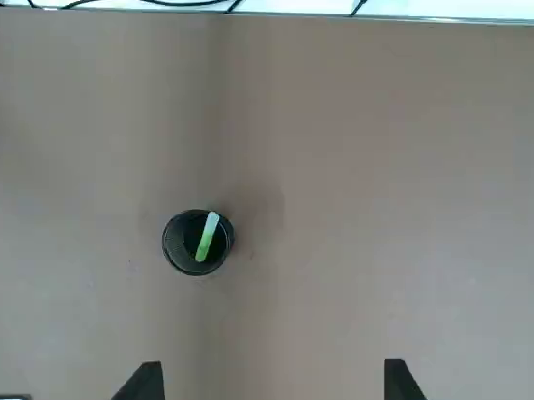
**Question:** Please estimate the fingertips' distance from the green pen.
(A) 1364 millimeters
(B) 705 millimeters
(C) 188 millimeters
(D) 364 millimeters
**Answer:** (D)

